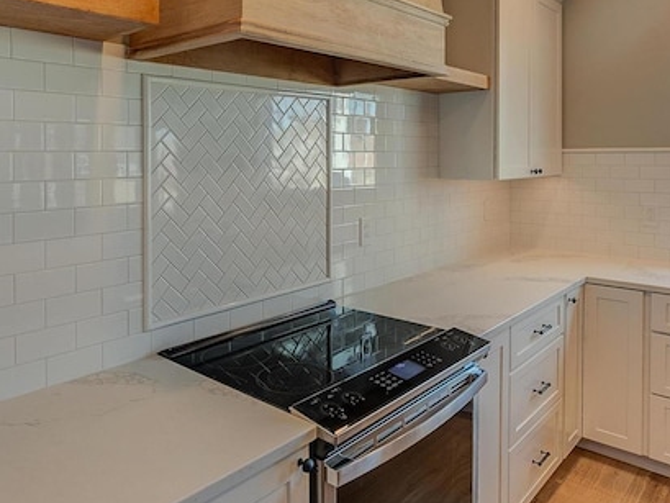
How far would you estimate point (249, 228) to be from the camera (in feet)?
6.27

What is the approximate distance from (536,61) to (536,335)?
141cm

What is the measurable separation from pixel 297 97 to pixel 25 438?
52.9 inches

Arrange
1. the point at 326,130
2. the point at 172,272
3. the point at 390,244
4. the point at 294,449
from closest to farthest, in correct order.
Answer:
the point at 294,449 < the point at 172,272 < the point at 326,130 < the point at 390,244

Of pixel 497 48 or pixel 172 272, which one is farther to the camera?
pixel 497 48

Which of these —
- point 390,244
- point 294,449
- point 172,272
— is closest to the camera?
point 294,449

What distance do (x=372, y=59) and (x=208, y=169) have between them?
556mm

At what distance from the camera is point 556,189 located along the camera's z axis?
11.1 ft

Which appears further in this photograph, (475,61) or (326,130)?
(475,61)

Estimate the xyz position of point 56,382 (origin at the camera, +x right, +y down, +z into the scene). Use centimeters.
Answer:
(-69, 32, 145)

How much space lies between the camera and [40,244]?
1397mm

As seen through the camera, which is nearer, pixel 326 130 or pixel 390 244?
pixel 326 130

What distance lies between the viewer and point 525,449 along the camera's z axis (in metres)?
2.25

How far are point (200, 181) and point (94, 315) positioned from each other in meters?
0.49

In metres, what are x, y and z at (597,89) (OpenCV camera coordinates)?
(1.34, -0.83, 3.19)

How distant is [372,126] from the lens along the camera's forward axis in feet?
7.98

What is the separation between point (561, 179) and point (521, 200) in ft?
0.83

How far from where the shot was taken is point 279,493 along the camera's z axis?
3.91 ft

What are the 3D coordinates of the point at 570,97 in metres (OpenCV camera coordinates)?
(1.24, -0.81, 3.27)

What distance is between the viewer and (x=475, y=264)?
302 centimetres

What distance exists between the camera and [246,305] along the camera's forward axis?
75.7 inches

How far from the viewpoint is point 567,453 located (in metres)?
2.69

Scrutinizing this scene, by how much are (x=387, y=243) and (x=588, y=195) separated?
135cm
